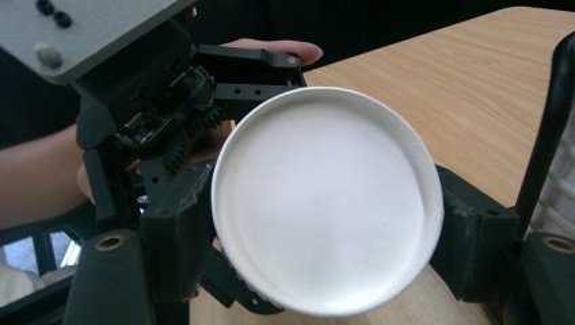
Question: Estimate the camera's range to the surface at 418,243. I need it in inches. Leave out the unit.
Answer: 3.1

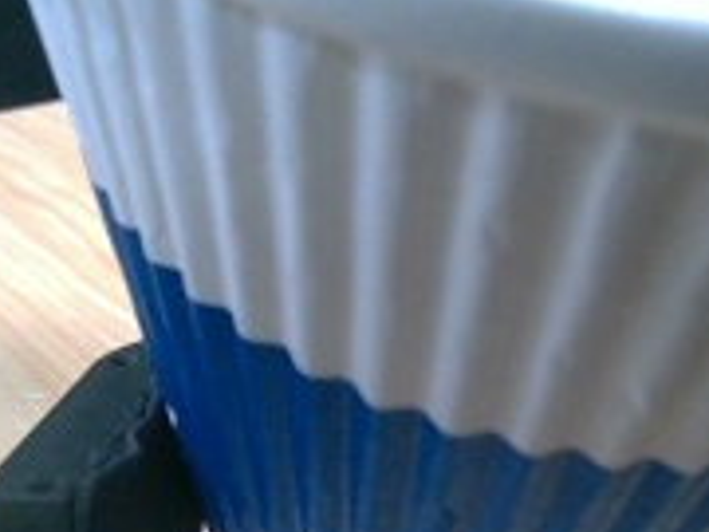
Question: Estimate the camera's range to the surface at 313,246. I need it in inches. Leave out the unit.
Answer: 1.7

